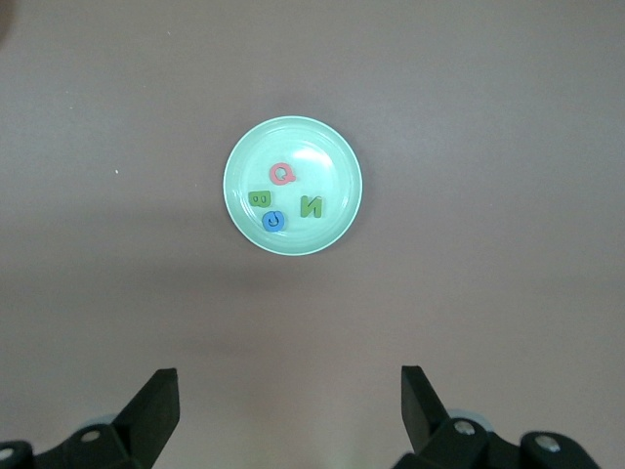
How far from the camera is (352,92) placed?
1.756 ft

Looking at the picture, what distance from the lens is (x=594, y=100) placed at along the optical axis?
0.53 metres

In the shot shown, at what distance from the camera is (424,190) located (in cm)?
55.9

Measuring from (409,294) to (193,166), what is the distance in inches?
14.97

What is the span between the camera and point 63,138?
0.55 m

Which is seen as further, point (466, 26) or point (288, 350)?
point (288, 350)

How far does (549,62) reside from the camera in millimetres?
524

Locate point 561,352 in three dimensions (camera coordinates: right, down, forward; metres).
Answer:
(0.396, 0.187, 0.602)

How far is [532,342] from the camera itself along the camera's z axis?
1.966 feet

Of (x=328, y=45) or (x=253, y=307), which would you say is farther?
(x=253, y=307)

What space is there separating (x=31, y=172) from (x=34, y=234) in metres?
0.09

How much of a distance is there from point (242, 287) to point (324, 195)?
0.627 feet

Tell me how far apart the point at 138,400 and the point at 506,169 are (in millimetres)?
567

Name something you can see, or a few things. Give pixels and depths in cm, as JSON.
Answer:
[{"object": "pale mint green plate", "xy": [328, 155], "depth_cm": 54.8}]

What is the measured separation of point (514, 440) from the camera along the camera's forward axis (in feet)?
2.07

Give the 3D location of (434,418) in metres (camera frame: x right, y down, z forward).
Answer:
(0.036, 0.055, 0.113)

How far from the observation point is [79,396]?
2.054 ft
